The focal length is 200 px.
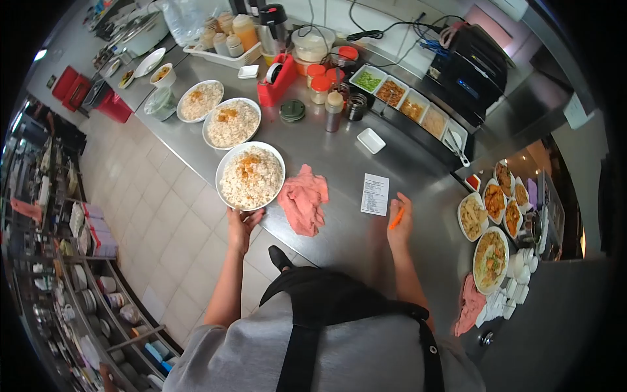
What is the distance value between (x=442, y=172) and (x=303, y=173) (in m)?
0.490

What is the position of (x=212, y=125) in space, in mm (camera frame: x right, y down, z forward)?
(-304, -252, 561)

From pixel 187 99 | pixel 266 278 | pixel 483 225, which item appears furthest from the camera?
pixel 266 278

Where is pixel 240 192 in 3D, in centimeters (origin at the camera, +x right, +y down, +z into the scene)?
(-18.1, -3.2, 52.3)

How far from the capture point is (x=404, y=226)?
44.1 cm

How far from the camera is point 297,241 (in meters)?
0.553

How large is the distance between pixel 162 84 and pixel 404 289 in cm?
120.8

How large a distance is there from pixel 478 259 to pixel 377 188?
459 mm

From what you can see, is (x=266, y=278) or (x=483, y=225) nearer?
(x=483, y=225)

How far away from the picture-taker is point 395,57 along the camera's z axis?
513 mm

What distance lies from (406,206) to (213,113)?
0.659 metres

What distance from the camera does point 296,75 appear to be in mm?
669

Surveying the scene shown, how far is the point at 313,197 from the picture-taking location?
1.806ft

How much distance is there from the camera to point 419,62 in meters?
0.471

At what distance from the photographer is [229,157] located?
21.92 inches

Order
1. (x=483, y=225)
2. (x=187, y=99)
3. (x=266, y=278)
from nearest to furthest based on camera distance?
(x=483, y=225), (x=187, y=99), (x=266, y=278)

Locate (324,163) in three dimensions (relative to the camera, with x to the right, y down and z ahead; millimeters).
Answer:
(53, -127, 629)

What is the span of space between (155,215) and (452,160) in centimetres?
200.5

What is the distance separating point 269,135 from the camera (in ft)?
2.069

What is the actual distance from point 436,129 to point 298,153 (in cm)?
47.8

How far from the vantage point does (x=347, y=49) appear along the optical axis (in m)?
0.522
